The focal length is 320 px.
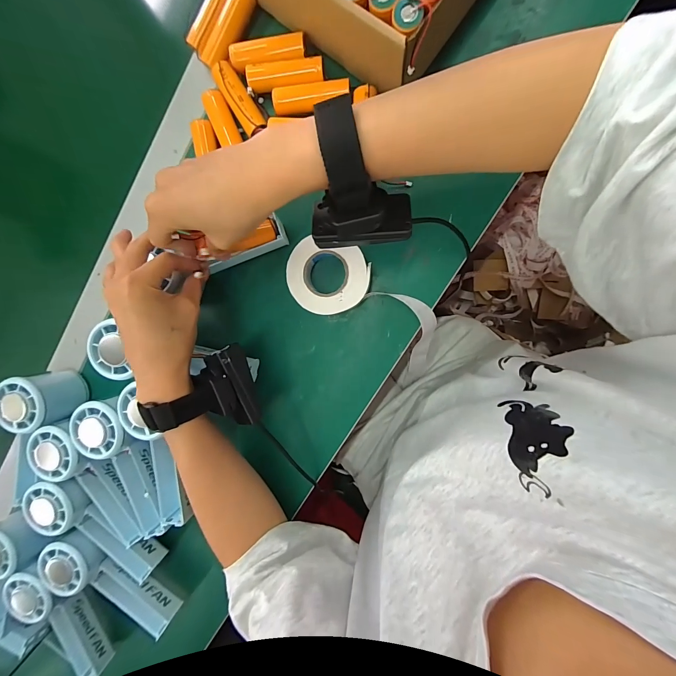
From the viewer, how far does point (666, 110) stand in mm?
136

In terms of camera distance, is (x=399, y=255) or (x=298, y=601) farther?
(x=399, y=255)

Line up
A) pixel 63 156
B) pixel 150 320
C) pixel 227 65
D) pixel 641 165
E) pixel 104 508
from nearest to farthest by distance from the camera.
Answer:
pixel 641 165 < pixel 150 320 < pixel 227 65 < pixel 104 508 < pixel 63 156

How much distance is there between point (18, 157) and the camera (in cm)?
79.7

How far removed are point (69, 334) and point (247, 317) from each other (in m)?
0.222

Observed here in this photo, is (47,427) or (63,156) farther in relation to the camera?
(63,156)

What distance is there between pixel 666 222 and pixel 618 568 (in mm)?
157

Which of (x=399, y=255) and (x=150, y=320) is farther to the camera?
(x=399, y=255)

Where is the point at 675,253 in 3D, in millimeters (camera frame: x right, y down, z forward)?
(149, -37, 141)

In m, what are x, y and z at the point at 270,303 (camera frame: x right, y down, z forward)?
(-0.071, -0.037, 0.337)

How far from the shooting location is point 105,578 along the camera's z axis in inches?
13.70

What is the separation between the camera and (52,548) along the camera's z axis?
0.333m

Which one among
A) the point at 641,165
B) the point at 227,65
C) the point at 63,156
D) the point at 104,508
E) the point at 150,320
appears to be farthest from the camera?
the point at 63,156

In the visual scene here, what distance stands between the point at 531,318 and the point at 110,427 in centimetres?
82.0

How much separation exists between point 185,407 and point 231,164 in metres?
0.184

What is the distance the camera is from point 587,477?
149mm

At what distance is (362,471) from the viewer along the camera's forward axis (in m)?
0.487

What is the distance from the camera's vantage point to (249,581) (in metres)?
0.272

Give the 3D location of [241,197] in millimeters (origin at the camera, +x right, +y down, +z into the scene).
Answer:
(-62, -91, 206)

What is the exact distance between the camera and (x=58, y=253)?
911mm

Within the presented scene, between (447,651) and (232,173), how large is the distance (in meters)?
0.299

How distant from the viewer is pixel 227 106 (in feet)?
0.999

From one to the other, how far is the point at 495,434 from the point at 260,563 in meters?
0.225
